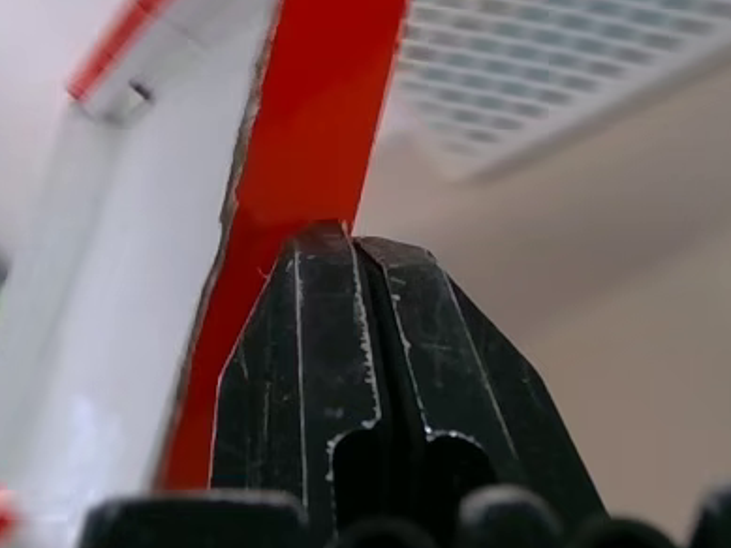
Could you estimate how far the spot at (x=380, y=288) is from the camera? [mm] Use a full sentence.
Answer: Seen from the camera, the spot at (x=380, y=288) lies at a depth of 79 millimetres.
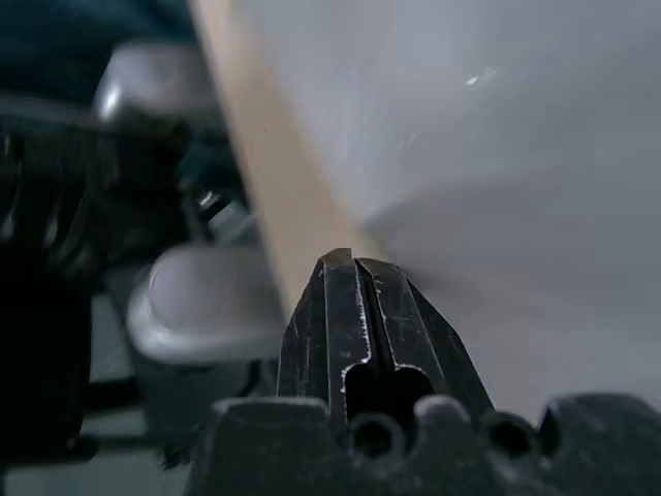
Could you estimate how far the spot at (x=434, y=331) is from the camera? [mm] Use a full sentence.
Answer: Seen from the camera, the spot at (x=434, y=331) lies at a depth of 66 millimetres.
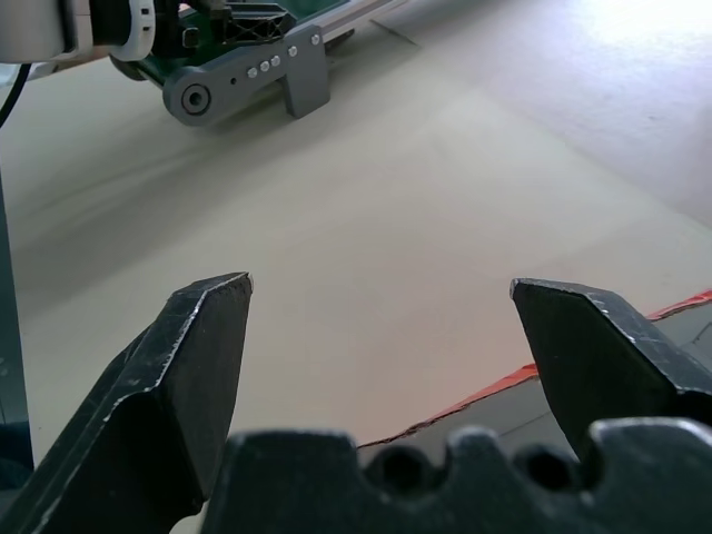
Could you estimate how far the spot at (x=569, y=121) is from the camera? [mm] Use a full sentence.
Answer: Seen from the camera, the spot at (x=569, y=121) lies at a depth of 303 millimetres.
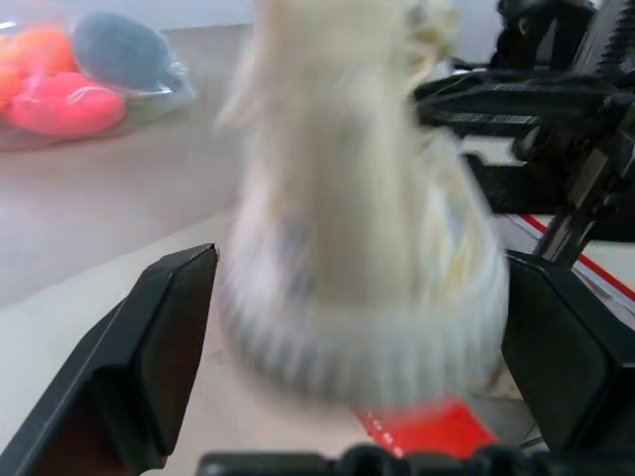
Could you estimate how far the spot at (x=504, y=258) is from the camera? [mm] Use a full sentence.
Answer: Seen from the camera, the spot at (x=504, y=258) lies at a depth of 84 millimetres.
